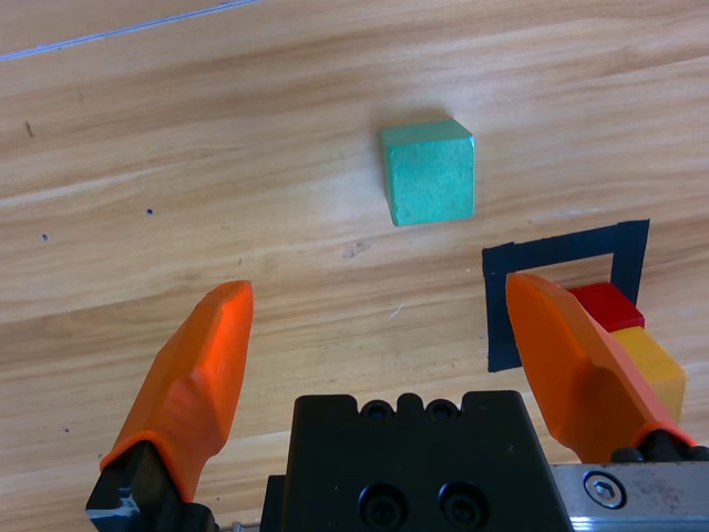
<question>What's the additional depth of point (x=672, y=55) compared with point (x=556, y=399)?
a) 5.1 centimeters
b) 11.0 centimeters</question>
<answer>b) 11.0 centimeters</answer>
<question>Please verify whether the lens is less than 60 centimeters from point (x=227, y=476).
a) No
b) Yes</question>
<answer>b) Yes</answer>
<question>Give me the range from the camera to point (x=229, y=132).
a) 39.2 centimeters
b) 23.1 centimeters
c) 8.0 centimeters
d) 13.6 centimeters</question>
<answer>b) 23.1 centimeters</answer>
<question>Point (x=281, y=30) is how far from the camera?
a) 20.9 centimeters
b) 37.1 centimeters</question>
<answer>a) 20.9 centimeters</answer>
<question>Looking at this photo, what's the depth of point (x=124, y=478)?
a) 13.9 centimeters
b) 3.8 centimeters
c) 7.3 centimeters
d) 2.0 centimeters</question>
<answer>c) 7.3 centimeters</answer>
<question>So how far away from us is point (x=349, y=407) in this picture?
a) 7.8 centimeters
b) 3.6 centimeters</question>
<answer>a) 7.8 centimeters</answer>
